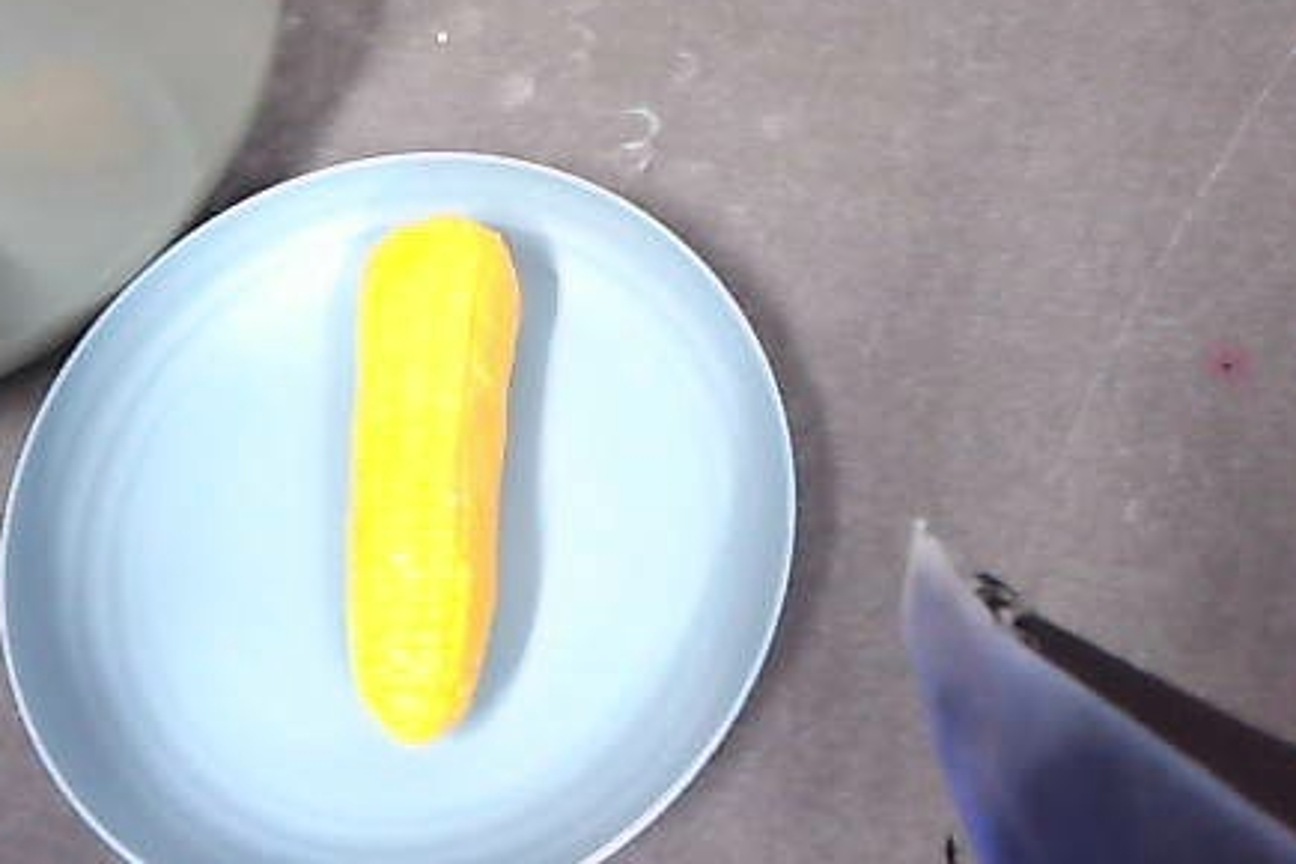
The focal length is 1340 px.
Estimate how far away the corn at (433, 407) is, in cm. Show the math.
Real span ≈ 12.8 cm
Endpoints: (417, 743), (443, 220)
Span in the image = √((443 - 417)² + (743 - 220)²) = 524 px
Depth = focal length · real span / span in the image = 1340 · 12.8 / 524 = 32.7 cm
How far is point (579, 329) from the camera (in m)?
0.36
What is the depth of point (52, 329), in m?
0.37
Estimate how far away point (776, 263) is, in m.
0.36
